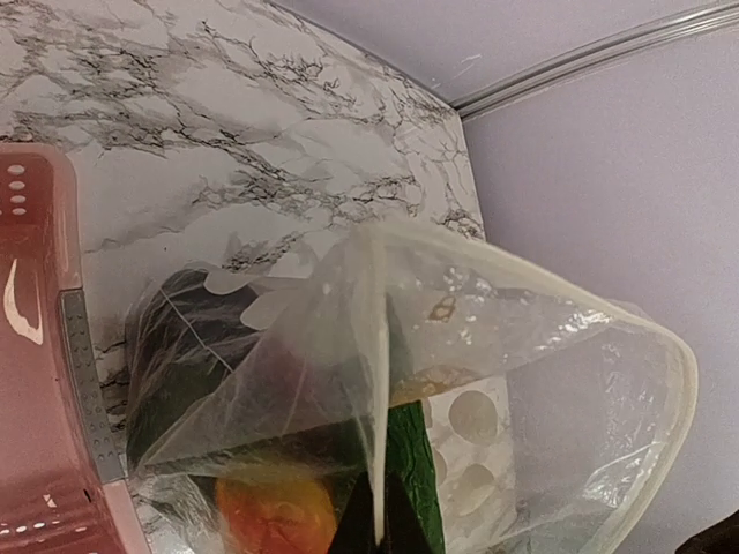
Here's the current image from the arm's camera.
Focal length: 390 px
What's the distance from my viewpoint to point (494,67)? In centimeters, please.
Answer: 54.3 centimetres
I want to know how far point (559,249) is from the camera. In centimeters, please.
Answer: 55.6 centimetres
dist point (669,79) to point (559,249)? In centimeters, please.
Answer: 33.6 centimetres
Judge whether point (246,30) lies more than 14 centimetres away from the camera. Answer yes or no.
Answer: yes
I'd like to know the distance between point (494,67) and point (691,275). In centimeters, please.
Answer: 43.6 centimetres
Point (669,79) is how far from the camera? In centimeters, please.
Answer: 42.2 centimetres
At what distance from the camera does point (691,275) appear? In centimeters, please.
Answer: 42.3 centimetres
